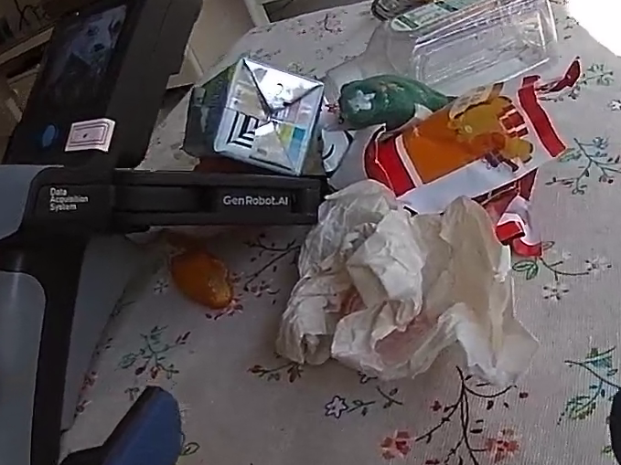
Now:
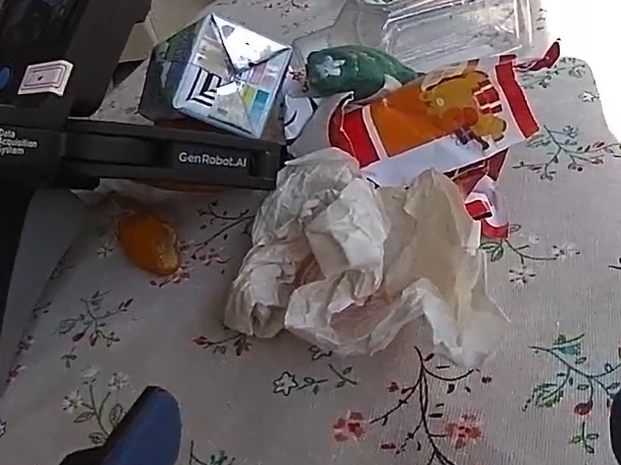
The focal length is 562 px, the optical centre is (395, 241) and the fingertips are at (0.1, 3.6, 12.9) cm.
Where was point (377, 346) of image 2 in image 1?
[418, 370]
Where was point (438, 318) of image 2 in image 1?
[472, 342]
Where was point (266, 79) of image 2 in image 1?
[302, 116]
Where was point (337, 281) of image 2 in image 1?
[379, 310]
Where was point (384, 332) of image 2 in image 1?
[422, 357]
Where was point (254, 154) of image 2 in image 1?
[295, 193]
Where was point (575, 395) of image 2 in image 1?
[607, 406]
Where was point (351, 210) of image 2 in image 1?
[388, 243]
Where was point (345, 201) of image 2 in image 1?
[382, 234]
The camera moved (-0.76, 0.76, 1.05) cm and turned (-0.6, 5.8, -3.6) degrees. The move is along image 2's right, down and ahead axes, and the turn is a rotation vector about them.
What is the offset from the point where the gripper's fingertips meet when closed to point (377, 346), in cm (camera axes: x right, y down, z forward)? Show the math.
In image 1: (418, 370)
Lens distortion: small
With the camera's turn undone = (418, 370) rotated by (0.6, -5.8, 3.6) degrees = (353, 363)
Parallax in x = 353 − 377 = -24 px
Pixels from centre = 353 − 395 = -42 px
Depth = (focal length × move right − pixels from centre × move ahead) / parallax = (562 × (-0.76) − (-42) × 1.05) / (-24) = (-427.12 − (-44.1)) / (-24) = -383.02 / (-24) = 16.0 cm
Right of the camera = (x − centre x) × depth / focal length = (377 − 395) × 16.0 / 562 = -0.5 cm
Down from the camera = (y − centre y) × depth / focal length = (346 − 241) × 16.0 / 562 = 3.0 cm
From the fingertips = (right, down, depth) − fingertips = (-0.5, 3.0, 16.0) − (0.1, 3.6, 12.9) = (-0.6, -0.6, 3.1) cm
Would the fingertips close on that exact spot? no
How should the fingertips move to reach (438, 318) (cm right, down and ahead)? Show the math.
In image 1: (472, 342)
Lens distortion: small
With the camera's turn undone = (472, 342) rotated by (0.6, -5.8, 3.6) degrees = (408, 338)
Parallax in x = 408 − 438 = -30 px
Pixels from centre = 408 − 395 = 13 px
Depth = (focal length × move right − pixels from centre × move ahead) / parallax = (562 × (-0.76) − 13 × 1.05) / (-30) = (-427.12 − 13.65) / (-30) = -440.77 / (-30) = 14.7 cm
Right of the camera = (x − centre x) × depth / focal length = (438 − 395) × 14.7 / 562 = 1.1 cm
Down from the camera = (y − centre y) × depth / focal length = (318 − 241) × 14.7 / 562 = 2.0 cm
From the fingertips = (right, down, depth) − fingertips = (1.1, 2.0, 14.7) − (0.1, 3.6, 12.9) = (1.0, -1.6, 1.8) cm
Would the fingertips close on that exact spot? no
